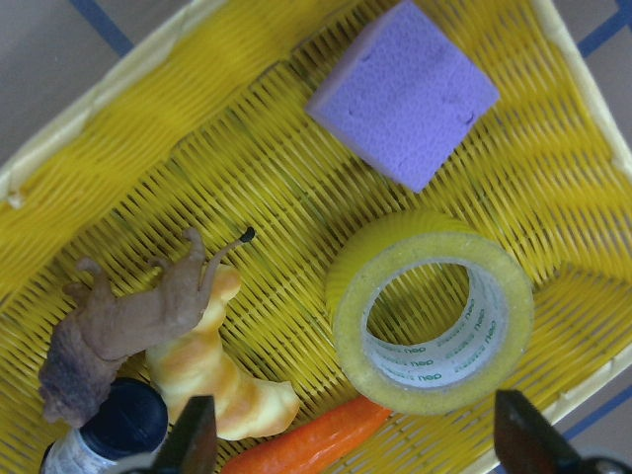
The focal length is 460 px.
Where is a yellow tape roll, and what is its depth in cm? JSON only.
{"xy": [424, 232], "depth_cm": 22.7}
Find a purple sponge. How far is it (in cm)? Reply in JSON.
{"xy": [405, 95], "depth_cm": 19.1}
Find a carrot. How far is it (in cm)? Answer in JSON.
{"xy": [316, 439], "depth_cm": 29.1}
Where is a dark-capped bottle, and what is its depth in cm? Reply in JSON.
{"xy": [109, 425], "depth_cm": 23.1}
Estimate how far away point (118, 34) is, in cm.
23.8
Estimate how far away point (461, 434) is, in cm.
27.5
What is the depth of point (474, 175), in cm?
27.4
